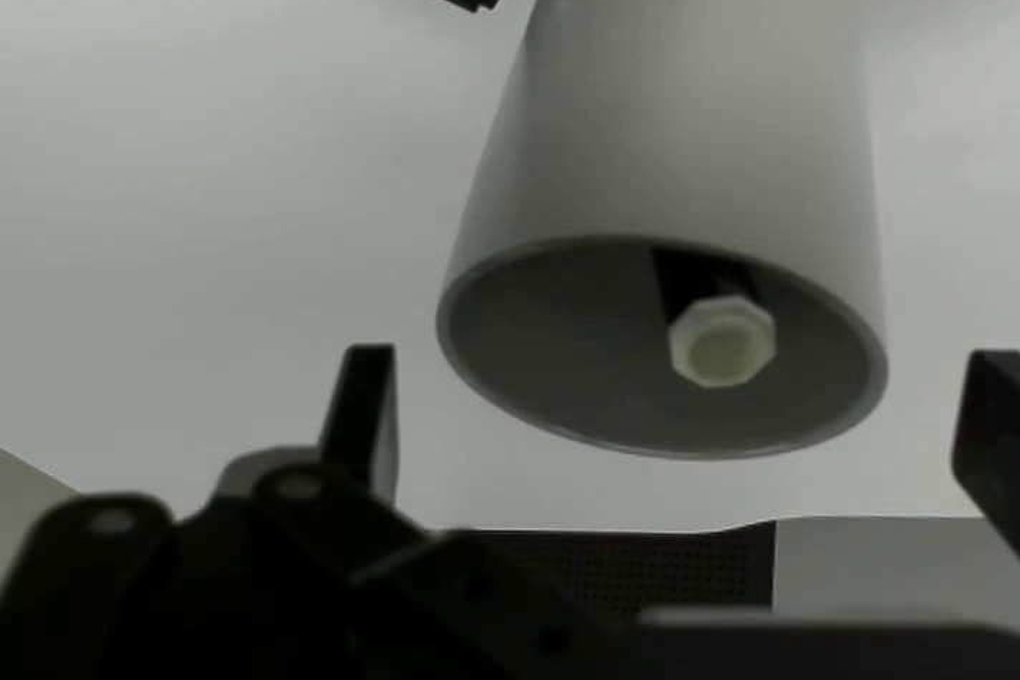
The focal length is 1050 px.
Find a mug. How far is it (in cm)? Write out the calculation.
Location: (711, 57)
Edges: (484, 151), (867, 121)
Apparent span = √((867 - 484)² + (151 - 121)²) = 384 px
True span ≈ 7.2 cm
Distance from the camera = focal length · true span / apparent span = 1050 · 7.2 / 384 = 19.7 cm
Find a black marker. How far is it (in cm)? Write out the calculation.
Location: (721, 332)
Edges: (706, 254), (729, 386)
Apparent span = √((729 - 706)² + (386 - 254)²) = 134 px
True span ≈ 2.2 cm
Distance from the camera = focal length · true span / apparent span = 1050 · 2.2 / 134 = 17.2 cm
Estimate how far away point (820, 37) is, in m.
0.199
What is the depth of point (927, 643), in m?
0.094
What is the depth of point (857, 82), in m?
0.204
